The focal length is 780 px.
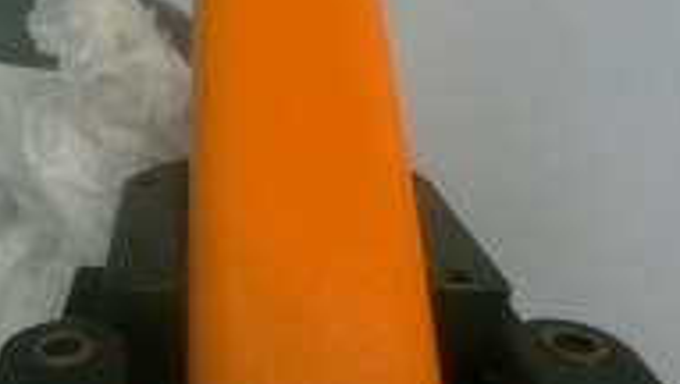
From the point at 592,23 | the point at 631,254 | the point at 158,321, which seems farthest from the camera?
the point at 592,23

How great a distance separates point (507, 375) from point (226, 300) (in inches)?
1.06

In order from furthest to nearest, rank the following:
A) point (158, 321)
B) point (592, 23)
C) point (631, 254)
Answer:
point (592, 23) > point (631, 254) > point (158, 321)

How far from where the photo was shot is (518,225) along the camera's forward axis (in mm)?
161

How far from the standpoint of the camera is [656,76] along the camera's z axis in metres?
0.18

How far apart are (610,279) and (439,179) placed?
3.7 centimetres

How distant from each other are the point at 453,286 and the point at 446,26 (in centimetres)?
11.4

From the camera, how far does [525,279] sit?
156 mm

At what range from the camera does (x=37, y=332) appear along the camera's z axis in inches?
2.82

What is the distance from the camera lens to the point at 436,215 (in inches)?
3.80

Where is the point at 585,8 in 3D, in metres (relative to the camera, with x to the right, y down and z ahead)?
(0.055, -0.042, 0.190)

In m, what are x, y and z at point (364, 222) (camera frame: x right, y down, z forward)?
(0.002, 0.003, 0.080)

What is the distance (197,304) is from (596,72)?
0.13 metres

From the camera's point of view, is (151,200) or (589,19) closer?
(151,200)

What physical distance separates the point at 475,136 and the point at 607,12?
0.157ft

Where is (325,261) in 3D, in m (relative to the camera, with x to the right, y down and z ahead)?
(-0.002, 0.007, 0.078)

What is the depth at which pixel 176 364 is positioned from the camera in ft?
0.26

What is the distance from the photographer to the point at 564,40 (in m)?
0.18

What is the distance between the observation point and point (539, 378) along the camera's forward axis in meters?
0.07

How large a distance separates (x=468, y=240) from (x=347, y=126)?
2.0cm

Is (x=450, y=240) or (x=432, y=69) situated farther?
(x=432, y=69)

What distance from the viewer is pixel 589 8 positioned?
7.49 inches

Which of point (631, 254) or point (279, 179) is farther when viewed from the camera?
point (631, 254)
